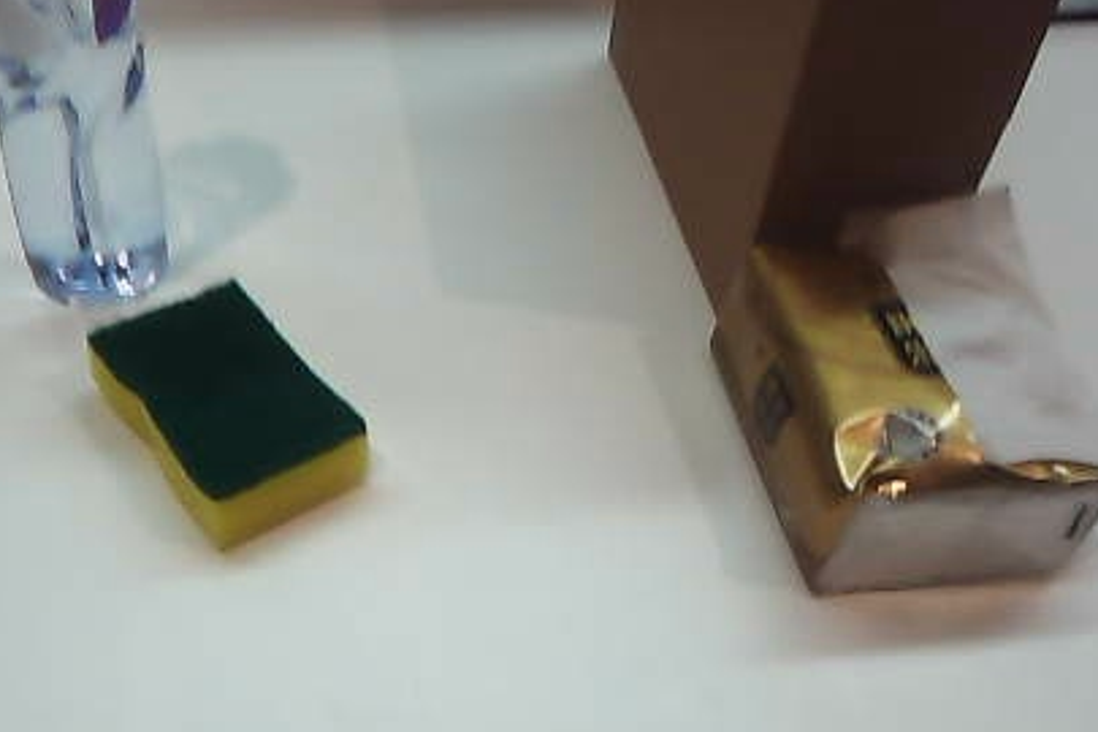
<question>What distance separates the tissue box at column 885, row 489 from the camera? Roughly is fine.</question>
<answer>43cm</answer>
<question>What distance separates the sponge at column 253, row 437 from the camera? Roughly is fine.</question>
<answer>46cm</answer>
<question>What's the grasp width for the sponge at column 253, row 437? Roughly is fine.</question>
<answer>7cm</answer>
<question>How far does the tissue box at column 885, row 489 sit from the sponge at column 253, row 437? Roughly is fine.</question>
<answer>23cm</answer>
